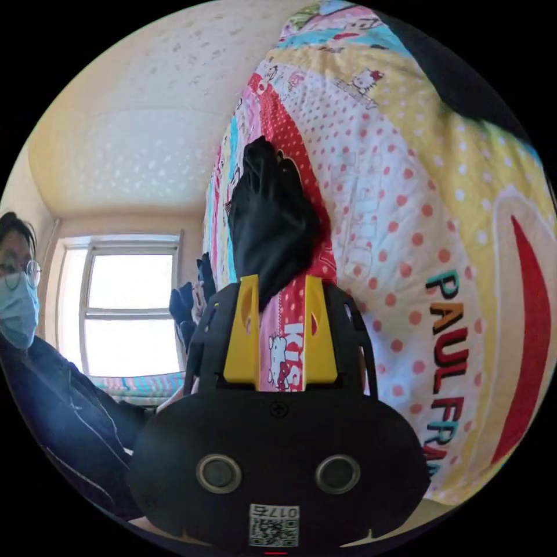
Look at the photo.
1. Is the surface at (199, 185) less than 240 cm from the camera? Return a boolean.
True
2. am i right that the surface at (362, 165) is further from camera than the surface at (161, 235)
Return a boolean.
False
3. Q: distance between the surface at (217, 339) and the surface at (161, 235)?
In the real scene, the surface at (217, 339) and the surface at (161, 235) are separated by 190.0 cm, point to point.
